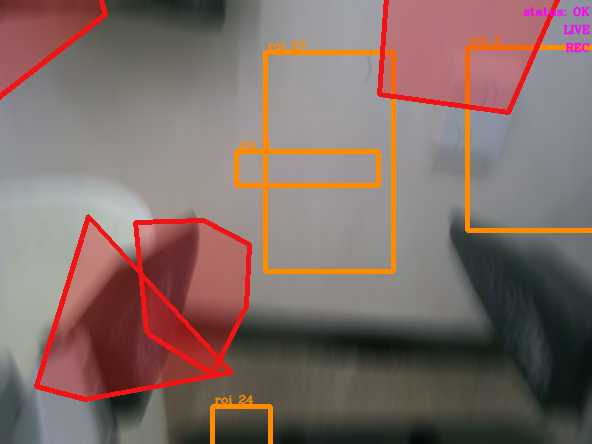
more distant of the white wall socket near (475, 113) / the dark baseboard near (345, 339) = the dark baseboard
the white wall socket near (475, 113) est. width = 0.091 m
